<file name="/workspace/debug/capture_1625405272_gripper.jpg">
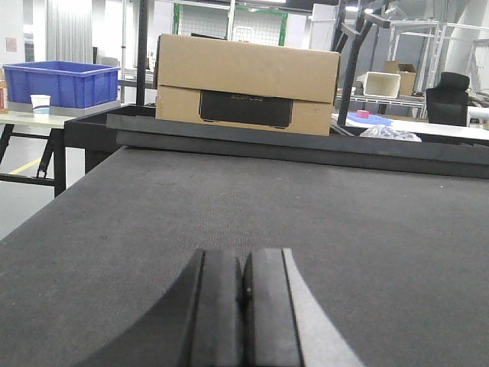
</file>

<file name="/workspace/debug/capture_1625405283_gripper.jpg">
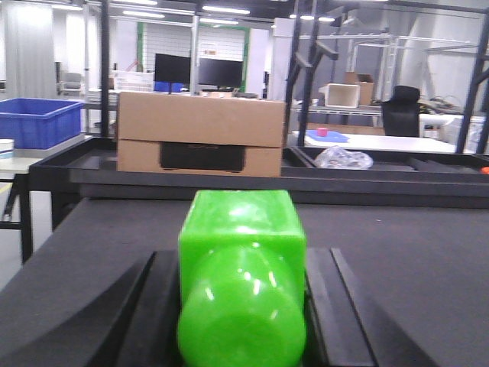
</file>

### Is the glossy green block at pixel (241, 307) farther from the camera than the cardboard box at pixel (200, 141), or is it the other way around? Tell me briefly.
The cardboard box lies farther out.

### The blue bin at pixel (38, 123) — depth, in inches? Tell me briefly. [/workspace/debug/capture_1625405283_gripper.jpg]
Approximately 56.5in.

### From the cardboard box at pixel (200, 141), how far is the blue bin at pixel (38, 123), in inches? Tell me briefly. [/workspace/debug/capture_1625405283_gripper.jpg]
That's roughly 30.9in.

